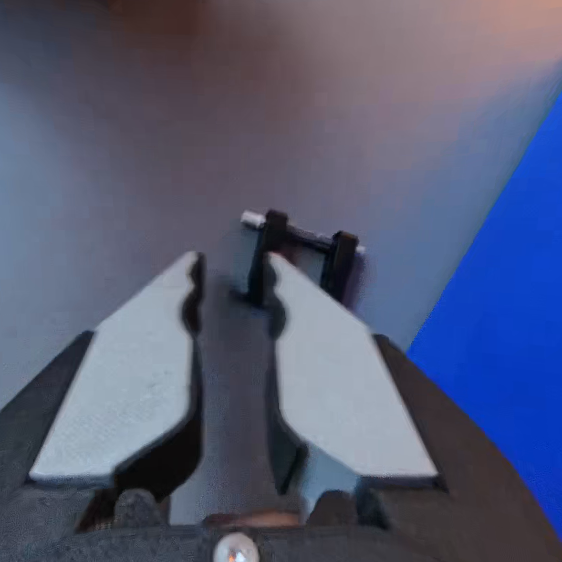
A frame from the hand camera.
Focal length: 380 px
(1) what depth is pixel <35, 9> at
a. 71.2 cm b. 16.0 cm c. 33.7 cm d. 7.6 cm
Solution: b
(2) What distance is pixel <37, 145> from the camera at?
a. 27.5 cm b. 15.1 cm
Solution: b
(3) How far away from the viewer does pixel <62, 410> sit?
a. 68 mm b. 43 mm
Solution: a
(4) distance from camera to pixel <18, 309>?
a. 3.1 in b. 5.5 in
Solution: b
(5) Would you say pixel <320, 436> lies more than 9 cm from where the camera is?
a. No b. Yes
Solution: a
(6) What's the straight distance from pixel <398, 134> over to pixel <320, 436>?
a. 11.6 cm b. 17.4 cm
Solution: b
